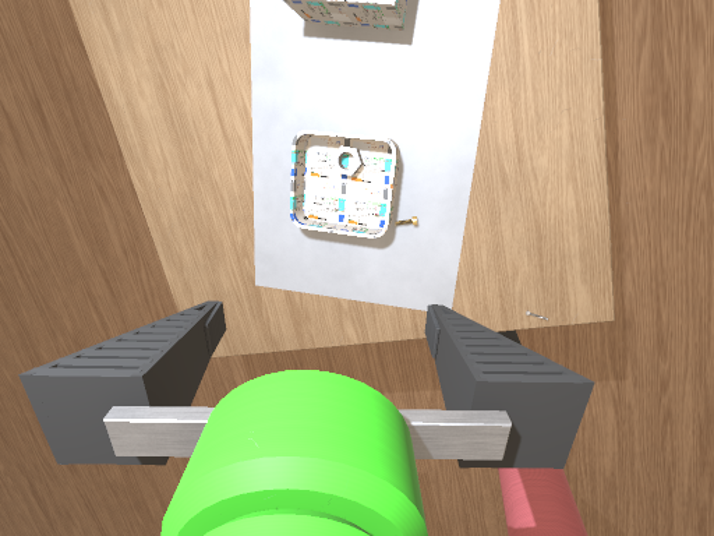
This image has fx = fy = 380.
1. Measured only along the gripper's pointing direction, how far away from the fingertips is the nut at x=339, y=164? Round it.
32 cm
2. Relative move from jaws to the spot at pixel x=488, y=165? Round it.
Right 17 cm, up 2 cm and forward 30 cm
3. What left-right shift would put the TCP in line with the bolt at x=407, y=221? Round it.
Right 8 cm
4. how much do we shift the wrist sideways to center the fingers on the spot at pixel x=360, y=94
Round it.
Right 2 cm
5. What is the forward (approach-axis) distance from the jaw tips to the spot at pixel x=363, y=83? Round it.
34 cm
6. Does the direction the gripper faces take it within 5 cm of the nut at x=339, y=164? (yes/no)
Yes
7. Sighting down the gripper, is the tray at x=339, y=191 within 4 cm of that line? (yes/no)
Yes
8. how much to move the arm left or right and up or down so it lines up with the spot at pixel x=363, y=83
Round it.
Right 2 cm and up 11 cm
